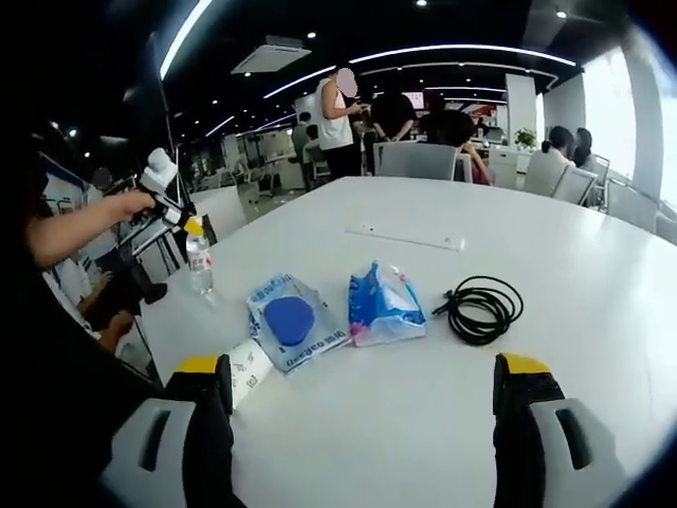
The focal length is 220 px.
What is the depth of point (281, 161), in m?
4.392
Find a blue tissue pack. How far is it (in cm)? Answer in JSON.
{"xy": [384, 305], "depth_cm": 29.5}
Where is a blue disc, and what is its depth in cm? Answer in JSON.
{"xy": [291, 320], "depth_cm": 35.3}
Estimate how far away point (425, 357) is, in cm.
27.0
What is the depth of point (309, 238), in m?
0.619
